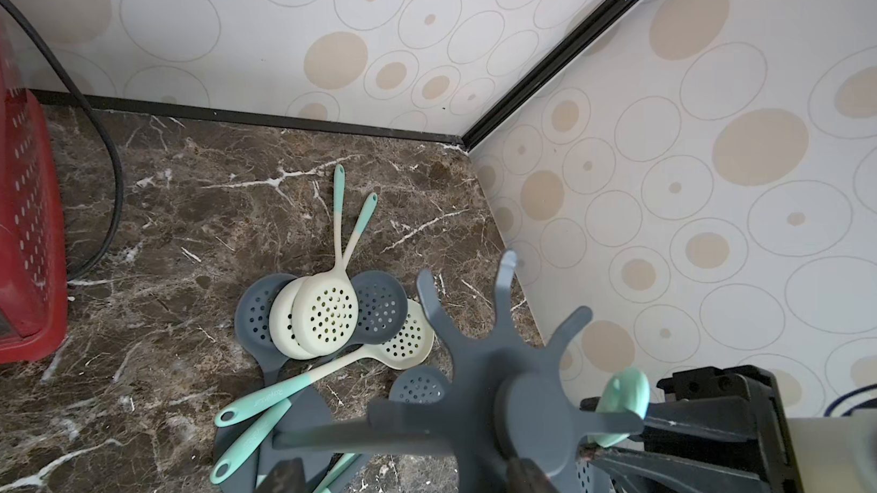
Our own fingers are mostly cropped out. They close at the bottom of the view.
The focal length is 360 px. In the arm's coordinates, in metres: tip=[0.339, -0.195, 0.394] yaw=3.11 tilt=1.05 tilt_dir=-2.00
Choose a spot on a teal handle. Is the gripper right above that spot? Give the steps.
Teal handle: at (255, 434)
Going straight down, the gripper lands at: (201, 467)
Gap right in the picture: about 0.043 m
Gap up in the picture: about 0.030 m
Picture right, in the arm's axes = (cos(yaw), sin(yaw)) = (cos(3.11), sin(3.11)) = (-1.000, 0.032)
Picture up, in the arm's axes = (-sin(yaw), cos(yaw)) = (-0.032, -1.000)
Move = gap right * picture right + gap up * picture up = 0.043 * (-1.000, 0.032) + 0.030 * (-0.032, -1.000) = (-0.044, -0.029) m
Goal = tip + move = (0.339, -0.195) + (-0.044, -0.029) = (0.295, -0.224) m
Distance to move = sqrt((-0.044)^2 + (-0.029)^2) = 0.053 m
Lined up (within 0.02 m)? 0.053 >= 0.02, so no
